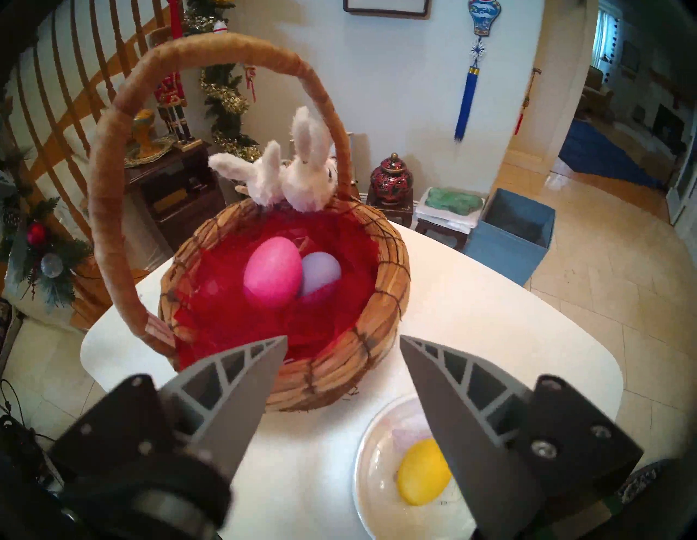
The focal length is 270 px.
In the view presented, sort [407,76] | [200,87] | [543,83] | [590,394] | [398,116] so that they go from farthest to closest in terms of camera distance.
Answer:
1. [543,83]
2. [398,116]
3. [407,76]
4. [200,87]
5. [590,394]

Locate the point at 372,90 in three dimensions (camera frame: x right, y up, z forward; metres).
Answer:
(0.139, 0.864, 1.218)

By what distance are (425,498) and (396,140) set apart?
1.484 metres

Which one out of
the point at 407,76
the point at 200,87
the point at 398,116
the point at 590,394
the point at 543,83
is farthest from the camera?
the point at 543,83

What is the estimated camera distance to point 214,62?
0.107 meters

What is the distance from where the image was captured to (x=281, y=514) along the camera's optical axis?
0.196 meters

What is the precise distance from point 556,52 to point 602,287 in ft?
5.741

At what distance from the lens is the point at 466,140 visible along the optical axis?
1231 millimetres

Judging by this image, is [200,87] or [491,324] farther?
[200,87]

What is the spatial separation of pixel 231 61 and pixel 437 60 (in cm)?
132.0

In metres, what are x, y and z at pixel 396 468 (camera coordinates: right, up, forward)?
(0.046, -0.177, 0.212)

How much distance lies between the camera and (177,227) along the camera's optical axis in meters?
1.006

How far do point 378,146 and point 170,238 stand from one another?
3.678 feet

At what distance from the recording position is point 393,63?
3.630ft

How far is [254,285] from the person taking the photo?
0.591ft

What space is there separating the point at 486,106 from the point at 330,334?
4.457 feet

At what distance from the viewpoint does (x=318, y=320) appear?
19.6 cm

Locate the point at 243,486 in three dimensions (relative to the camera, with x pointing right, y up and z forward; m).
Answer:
(-0.092, -0.201, 0.212)

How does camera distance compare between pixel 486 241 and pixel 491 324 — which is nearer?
pixel 491 324

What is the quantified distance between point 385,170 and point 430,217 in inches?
12.50

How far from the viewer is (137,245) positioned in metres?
1.184

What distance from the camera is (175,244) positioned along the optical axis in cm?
103.0

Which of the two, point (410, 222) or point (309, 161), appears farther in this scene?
point (410, 222)
